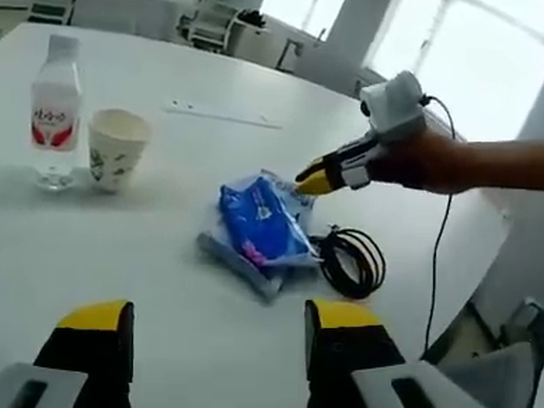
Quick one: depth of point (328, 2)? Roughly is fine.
119 inches

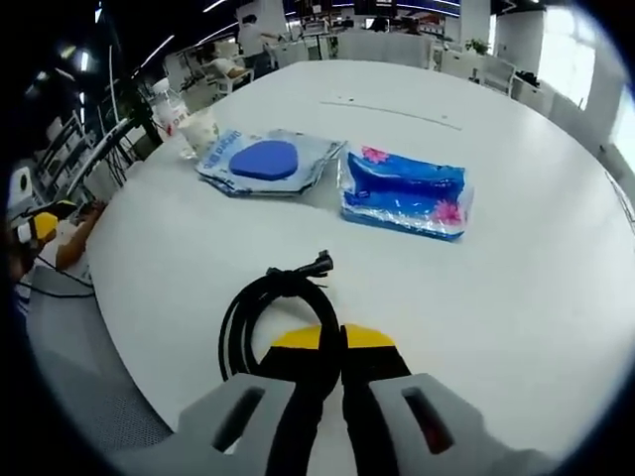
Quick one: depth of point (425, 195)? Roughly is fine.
8 inches

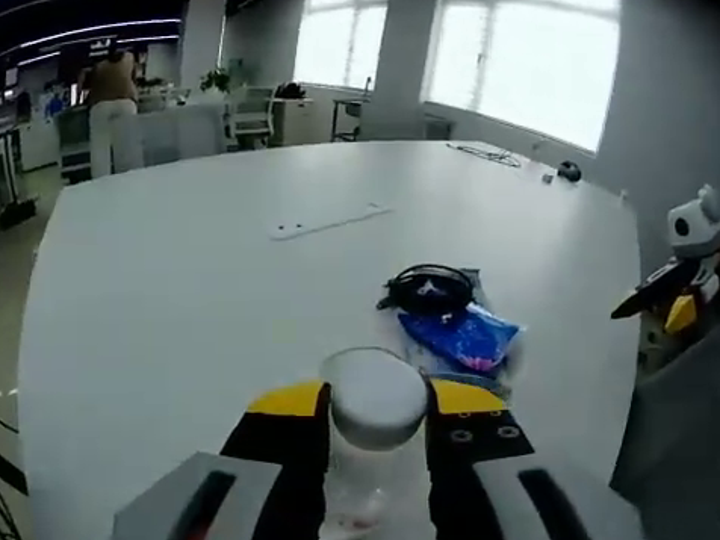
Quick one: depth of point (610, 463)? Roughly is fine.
8 inches

